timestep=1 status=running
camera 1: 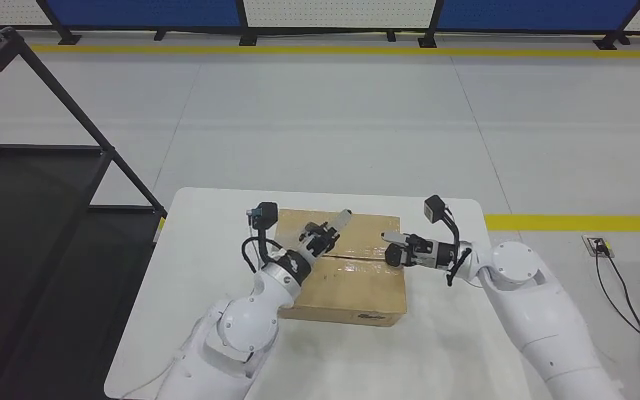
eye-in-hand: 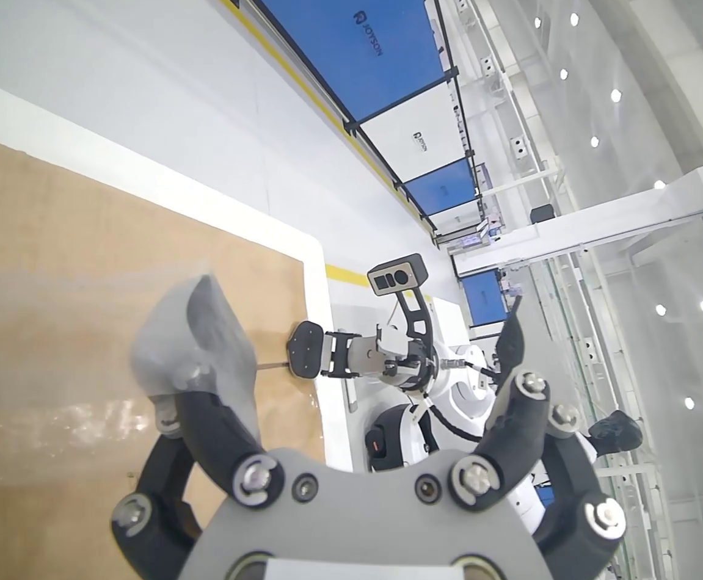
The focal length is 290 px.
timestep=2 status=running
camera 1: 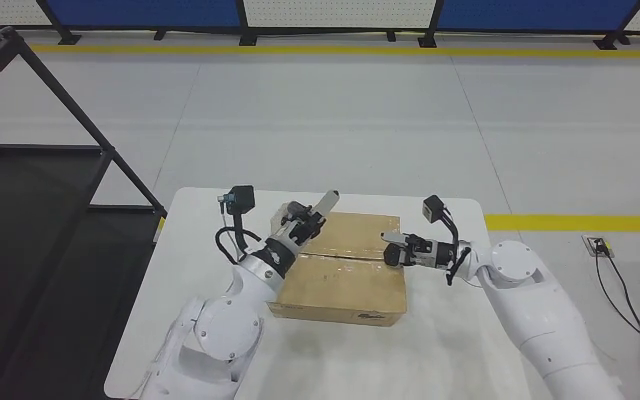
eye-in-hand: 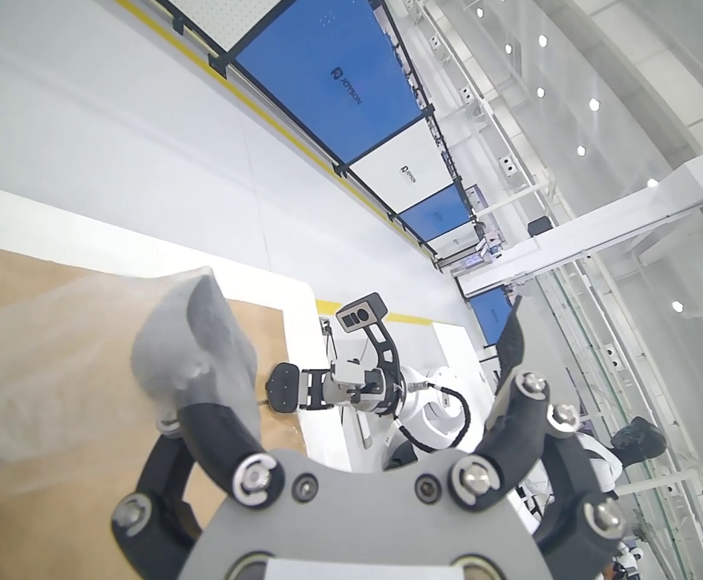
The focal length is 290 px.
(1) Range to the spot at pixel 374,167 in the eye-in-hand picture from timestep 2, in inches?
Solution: 128.4 inches.
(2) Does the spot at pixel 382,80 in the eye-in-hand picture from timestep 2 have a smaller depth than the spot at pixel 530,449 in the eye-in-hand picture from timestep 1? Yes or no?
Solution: No.
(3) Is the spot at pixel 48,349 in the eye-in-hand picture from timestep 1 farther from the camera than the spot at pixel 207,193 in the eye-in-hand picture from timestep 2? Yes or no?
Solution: No.
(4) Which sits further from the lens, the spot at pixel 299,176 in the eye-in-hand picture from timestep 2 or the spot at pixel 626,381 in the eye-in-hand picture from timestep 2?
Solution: The spot at pixel 626,381 in the eye-in-hand picture from timestep 2.
